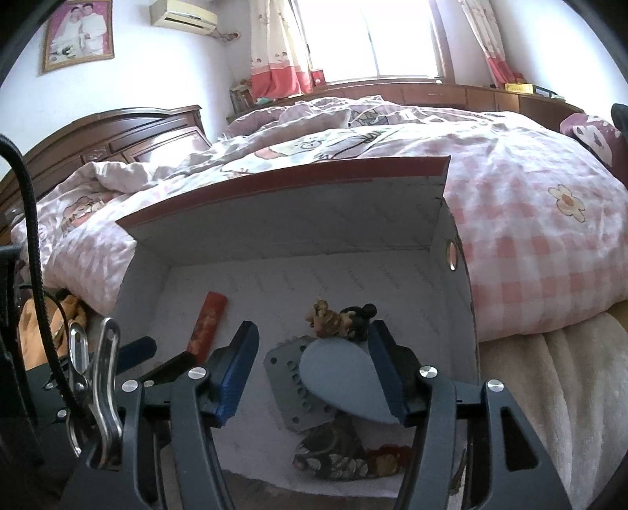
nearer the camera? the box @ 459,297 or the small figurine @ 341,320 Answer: box
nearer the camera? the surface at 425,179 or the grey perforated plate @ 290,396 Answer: surface at 425,179
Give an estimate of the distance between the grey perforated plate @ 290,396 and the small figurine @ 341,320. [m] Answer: 0.064
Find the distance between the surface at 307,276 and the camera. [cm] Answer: 19.2
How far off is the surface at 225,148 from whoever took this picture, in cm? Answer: 51.0
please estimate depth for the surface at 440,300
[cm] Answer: 15.0
